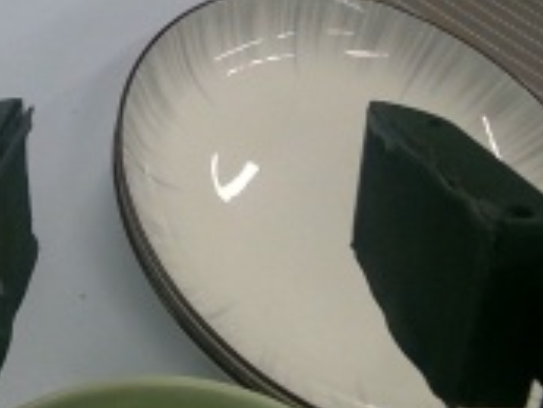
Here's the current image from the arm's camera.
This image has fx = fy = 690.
What is the depth value of point (102,30)? Use a full sentence. Answer: The estimated depth of point (102,30) from the camera is 28.7 cm.
Depth of point (364,305) minus depth of point (468,286)? Use a full sentence. Answer: Point (364,305) sits deeper in the scene than point (468,286), by 15.7 cm.
between point (206,188) and point (99,358) which is further from camera
Use a full sentence. Answer: In terms of distance to the camera, between point (206,188) and point (99,358) the larger belongs to point (206,188).
the depth at point (86,162)? Tell me briefly. Answer: Point (86,162) lies at roughly 24.7 cm from the camera.
Compute the depth of point (209,118) in camera coordinates. Tell me briefly. Answer: Looking through the camera, point (209,118) is about 25.9 cm away.
